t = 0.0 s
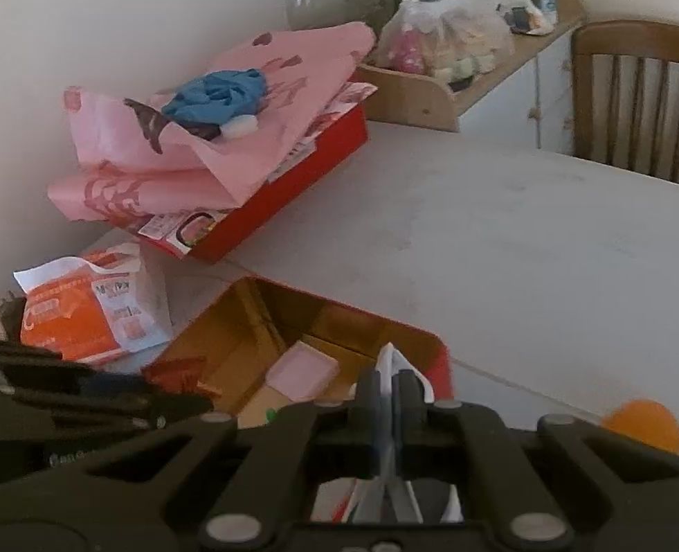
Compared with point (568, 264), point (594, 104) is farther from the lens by 568 mm.
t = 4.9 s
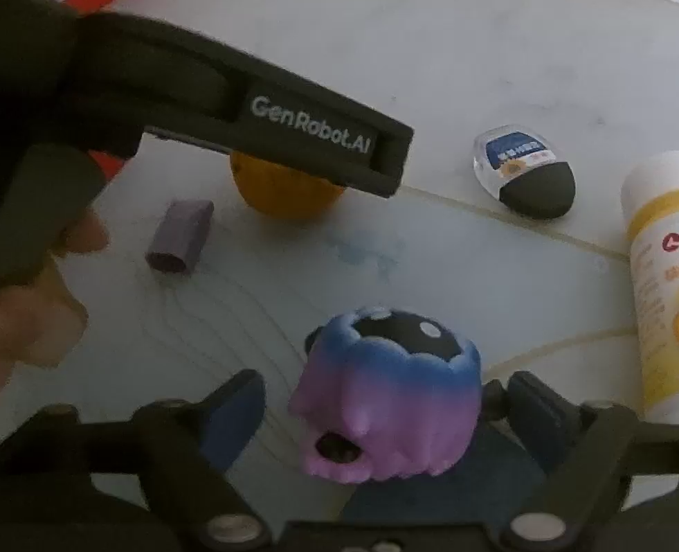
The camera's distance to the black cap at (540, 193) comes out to 200 mm.
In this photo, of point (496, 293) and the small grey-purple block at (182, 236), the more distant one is the small grey-purple block at (182, 236).
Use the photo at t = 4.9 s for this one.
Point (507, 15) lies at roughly 320 mm from the camera.
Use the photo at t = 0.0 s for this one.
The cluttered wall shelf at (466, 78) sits 687 mm from the camera.
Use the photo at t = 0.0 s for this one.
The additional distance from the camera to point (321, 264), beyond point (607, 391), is 178 mm.
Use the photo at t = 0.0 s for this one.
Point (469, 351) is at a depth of 374 mm.
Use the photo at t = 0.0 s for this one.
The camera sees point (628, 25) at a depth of 822 mm.
